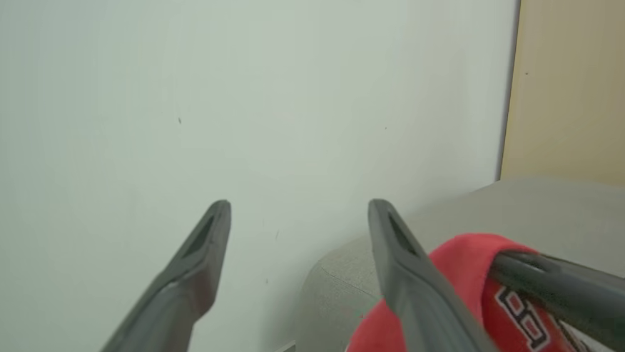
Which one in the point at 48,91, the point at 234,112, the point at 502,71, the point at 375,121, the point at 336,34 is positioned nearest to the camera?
the point at 48,91

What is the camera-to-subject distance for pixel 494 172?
1.440 meters

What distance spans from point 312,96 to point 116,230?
0.430 m

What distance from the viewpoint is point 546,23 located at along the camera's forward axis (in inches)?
44.70

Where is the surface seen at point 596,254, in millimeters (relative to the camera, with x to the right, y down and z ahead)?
(461, 127, 571)

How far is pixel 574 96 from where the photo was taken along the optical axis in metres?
1.107

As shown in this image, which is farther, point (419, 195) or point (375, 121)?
point (419, 195)

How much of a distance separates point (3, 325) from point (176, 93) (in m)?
0.370

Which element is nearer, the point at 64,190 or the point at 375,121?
the point at 64,190

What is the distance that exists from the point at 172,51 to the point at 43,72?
16.6 cm

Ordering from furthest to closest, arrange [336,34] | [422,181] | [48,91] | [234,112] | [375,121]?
1. [422,181]
2. [375,121]
3. [336,34]
4. [234,112]
5. [48,91]

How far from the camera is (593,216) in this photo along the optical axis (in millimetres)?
719

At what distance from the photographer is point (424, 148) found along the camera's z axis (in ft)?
3.417

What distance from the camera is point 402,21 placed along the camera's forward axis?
0.867m

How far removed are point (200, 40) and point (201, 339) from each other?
0.507 m

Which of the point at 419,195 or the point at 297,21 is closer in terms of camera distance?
the point at 297,21

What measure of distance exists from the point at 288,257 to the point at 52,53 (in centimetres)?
53.7

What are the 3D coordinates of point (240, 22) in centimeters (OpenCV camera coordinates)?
(-11.7, -24.8, 55.7)

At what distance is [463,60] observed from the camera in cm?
112.0

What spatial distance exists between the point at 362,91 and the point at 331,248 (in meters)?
0.376

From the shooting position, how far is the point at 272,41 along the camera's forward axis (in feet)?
1.996

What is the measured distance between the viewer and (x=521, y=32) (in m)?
1.198

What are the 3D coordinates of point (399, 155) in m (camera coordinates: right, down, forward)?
(0.234, -0.055, 0.955)
